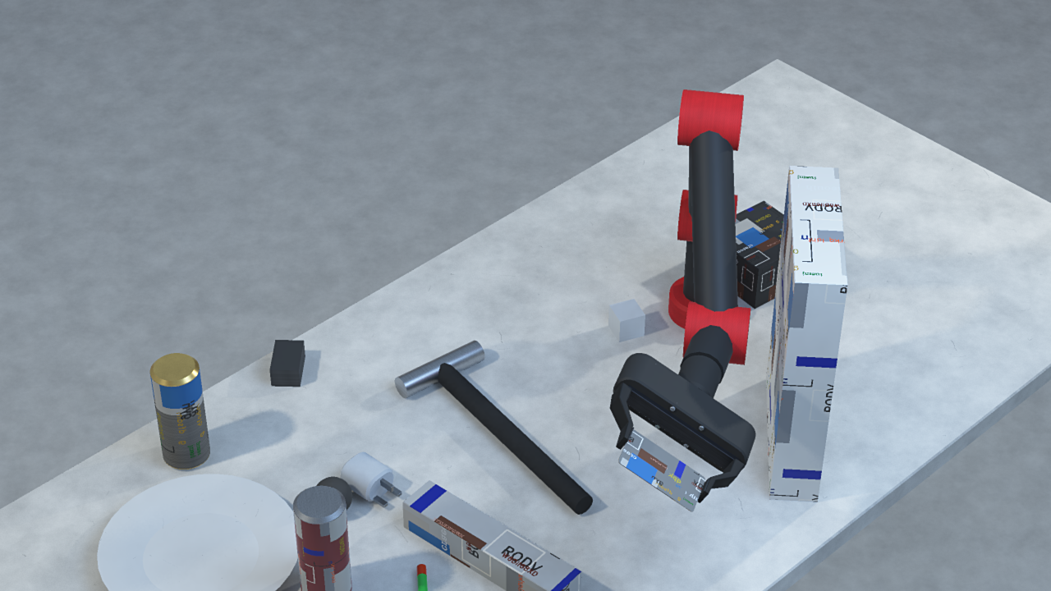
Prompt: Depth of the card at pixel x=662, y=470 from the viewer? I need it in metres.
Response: Approximately 1.92 m.

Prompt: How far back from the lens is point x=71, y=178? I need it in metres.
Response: It's roughly 4.14 m from the lens.

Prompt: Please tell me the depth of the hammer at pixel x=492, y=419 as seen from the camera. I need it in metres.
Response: About 2.29 m.

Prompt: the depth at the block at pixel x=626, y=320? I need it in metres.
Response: Close to 2.41 m.

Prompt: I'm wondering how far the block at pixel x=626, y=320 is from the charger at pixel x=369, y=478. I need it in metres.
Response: Best guess: 0.39 m.

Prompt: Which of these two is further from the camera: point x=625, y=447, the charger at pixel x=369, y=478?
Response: The charger at pixel x=369, y=478, by depth.

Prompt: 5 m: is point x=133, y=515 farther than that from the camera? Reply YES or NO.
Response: NO

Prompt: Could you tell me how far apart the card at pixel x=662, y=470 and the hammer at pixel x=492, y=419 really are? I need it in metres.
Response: Approximately 0.41 m.

